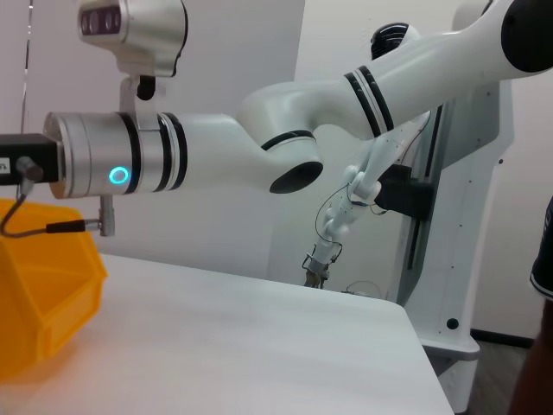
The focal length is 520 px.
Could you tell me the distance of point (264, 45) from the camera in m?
0.767

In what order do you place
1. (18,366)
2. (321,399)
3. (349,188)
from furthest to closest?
(349,188), (321,399), (18,366)

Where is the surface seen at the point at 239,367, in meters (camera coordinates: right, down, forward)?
(-0.029, 0.146, 0.489)

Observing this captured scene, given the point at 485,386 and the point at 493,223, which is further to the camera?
the point at 493,223

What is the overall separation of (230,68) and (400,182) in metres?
1.299

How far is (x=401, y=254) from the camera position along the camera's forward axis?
83.24 inches

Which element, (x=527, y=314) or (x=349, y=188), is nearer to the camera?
(x=349, y=188)

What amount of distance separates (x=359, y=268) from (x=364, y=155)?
653 mm

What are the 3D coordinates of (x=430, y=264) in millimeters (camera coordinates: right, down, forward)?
(591, 204, 1955)

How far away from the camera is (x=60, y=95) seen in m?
0.789

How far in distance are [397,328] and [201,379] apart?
0.286 metres

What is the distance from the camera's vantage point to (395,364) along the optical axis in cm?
54.4

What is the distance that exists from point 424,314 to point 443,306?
75 mm

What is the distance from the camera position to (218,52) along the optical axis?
77.2 cm

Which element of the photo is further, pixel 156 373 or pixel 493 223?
pixel 493 223

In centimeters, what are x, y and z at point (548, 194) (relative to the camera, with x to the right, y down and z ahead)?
(134.2, -7.6, 257.3)

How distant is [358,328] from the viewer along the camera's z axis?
627mm

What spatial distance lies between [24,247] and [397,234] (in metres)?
2.068

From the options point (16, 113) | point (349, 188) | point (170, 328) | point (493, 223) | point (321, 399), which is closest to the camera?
point (321, 399)

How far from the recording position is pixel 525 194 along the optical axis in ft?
8.472

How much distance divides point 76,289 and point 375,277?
2053 millimetres

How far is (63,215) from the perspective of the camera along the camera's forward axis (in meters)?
0.497

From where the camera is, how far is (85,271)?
1.648 ft
